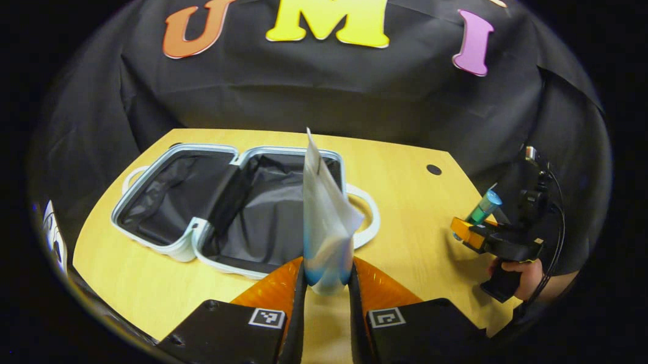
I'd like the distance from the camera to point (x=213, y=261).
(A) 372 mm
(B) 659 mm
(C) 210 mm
(C) 210 mm

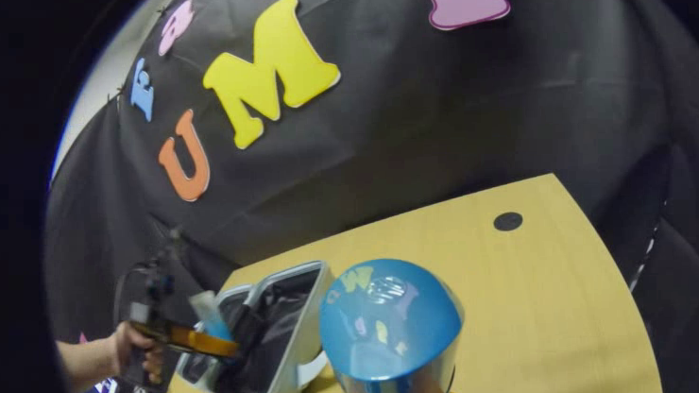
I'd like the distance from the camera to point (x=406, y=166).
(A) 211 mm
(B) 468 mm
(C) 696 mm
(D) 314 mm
(C) 696 mm

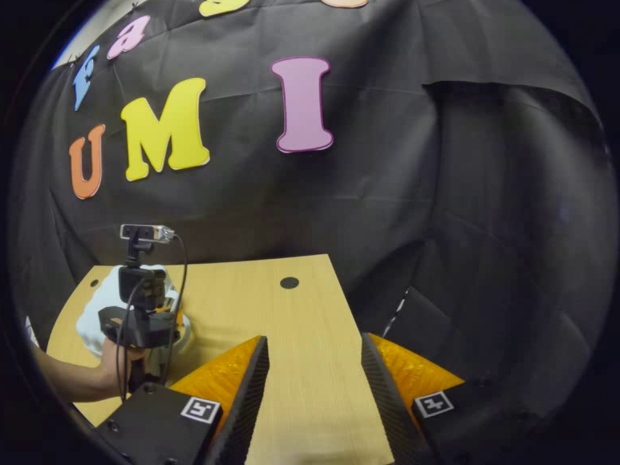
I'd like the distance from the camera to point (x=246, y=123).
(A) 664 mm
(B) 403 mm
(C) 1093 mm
(A) 664 mm

